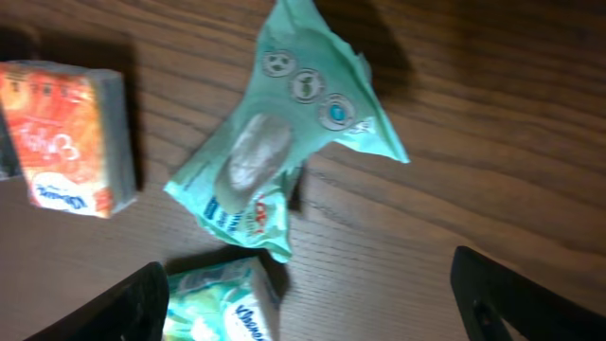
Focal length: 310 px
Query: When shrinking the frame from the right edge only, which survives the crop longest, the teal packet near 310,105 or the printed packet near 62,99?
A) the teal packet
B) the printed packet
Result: B
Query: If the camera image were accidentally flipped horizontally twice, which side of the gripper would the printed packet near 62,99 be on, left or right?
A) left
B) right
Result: A
